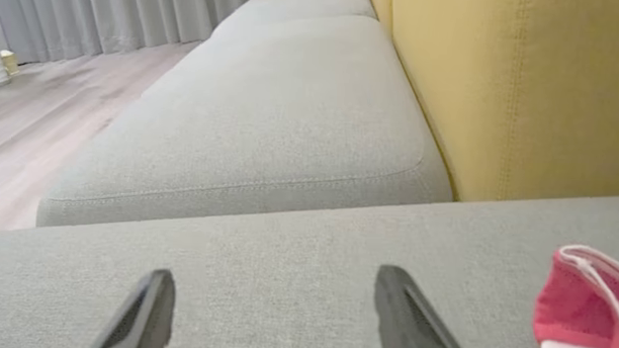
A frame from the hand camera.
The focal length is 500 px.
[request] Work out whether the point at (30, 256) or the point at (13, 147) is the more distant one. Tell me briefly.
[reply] The point at (13, 147), I'd say.
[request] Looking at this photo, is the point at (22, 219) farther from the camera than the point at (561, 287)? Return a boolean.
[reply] True
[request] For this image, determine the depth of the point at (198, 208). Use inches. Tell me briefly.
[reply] Around 24.1 inches.
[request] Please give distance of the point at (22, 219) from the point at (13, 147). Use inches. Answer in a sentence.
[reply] My estimate is 30.4 inches.
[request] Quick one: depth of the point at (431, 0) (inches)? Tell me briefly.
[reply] Somewhere near 33.4 inches.
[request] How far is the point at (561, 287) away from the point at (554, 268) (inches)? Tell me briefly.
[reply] roughly 0.4 inches
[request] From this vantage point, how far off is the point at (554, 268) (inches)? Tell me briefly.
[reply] Depth: 9.8 inches.
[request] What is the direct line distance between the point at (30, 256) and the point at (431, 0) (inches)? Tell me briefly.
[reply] Estimated: 27.6 inches.
